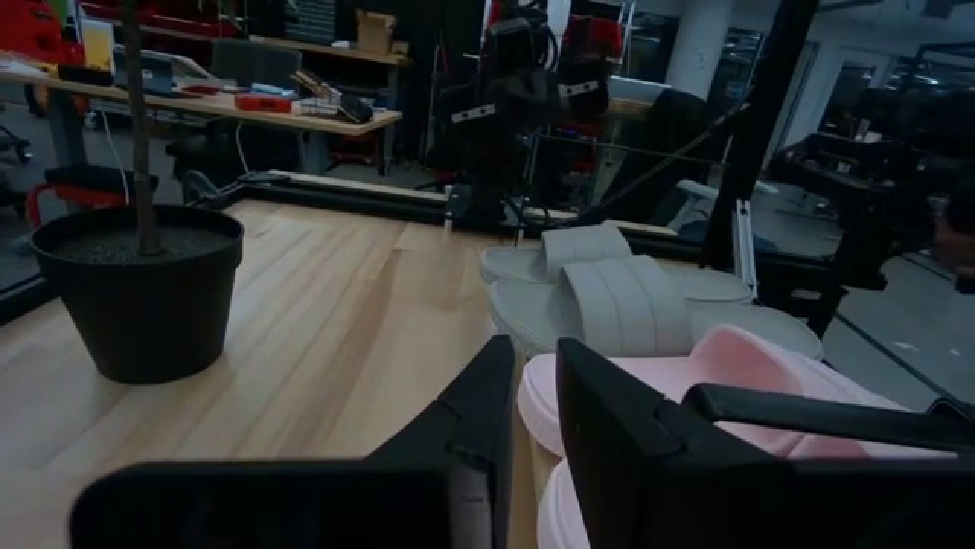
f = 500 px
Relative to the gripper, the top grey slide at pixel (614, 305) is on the right.
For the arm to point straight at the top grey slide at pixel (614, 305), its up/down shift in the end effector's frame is 8.0 cm down.
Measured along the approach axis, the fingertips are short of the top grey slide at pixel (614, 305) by 22.3 cm.
